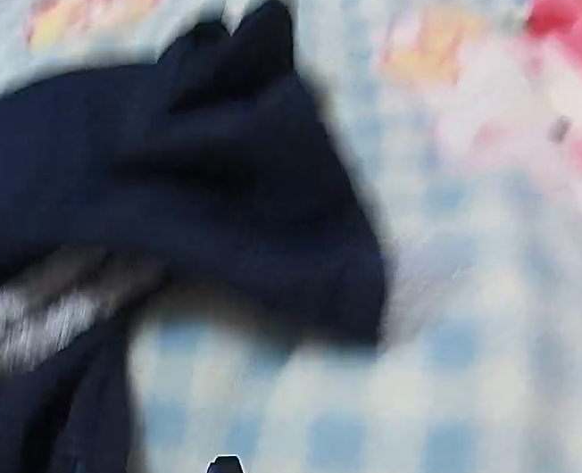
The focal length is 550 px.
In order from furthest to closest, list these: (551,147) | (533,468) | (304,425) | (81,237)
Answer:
(551,147)
(81,237)
(304,425)
(533,468)

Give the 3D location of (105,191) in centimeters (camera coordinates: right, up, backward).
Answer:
(-6.0, 1.6, -17.5)

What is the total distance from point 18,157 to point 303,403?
15.4cm

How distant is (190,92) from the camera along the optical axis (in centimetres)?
20.2

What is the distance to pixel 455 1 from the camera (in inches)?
11.50

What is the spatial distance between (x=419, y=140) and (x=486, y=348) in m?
0.101

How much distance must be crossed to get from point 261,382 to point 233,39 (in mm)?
135

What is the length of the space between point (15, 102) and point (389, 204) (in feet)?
0.587

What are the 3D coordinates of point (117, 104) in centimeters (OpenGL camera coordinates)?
(-7.0, 5.7, -21.9)

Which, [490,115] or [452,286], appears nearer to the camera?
[452,286]

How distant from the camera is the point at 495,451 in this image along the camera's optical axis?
0.115 metres

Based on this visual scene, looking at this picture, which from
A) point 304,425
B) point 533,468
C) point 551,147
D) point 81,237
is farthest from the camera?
point 551,147

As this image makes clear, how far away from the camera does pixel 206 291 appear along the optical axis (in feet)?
0.567

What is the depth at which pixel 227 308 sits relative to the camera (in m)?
0.168

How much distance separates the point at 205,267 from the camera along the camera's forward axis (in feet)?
0.495

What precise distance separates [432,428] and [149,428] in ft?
0.255

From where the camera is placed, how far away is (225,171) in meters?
0.170

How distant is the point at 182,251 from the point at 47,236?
4.5cm

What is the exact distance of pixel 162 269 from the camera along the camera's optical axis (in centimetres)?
17.1

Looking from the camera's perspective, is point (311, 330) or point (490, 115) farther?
point (490, 115)

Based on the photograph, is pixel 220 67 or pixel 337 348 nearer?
pixel 337 348

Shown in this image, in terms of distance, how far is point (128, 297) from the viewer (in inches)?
6.52

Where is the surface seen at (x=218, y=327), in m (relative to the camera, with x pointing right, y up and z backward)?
(-0.022, -0.028, -0.164)
